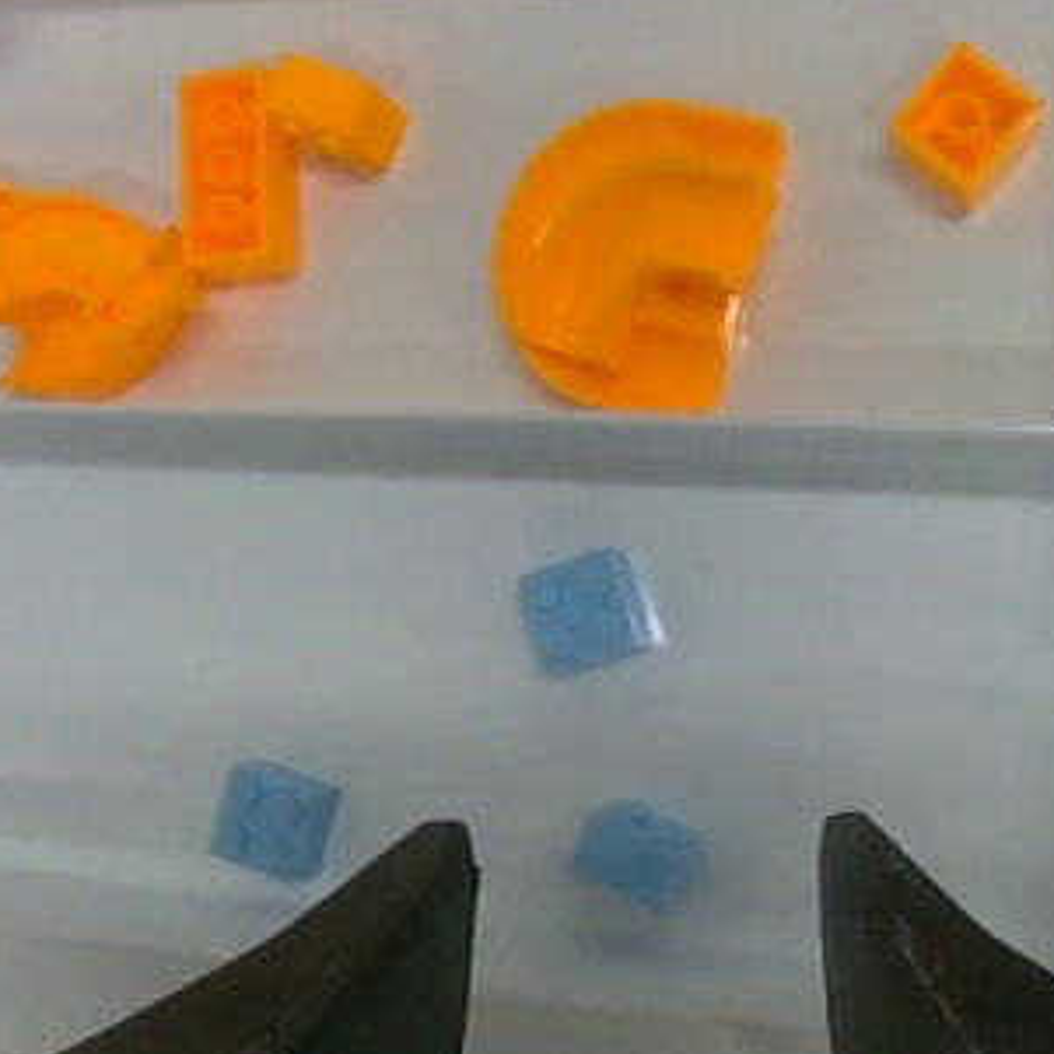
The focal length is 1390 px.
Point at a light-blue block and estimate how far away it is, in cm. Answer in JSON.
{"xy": [278, 814], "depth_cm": 22.3}
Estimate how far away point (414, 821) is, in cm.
22.9
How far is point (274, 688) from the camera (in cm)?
23.5
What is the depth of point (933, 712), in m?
0.210
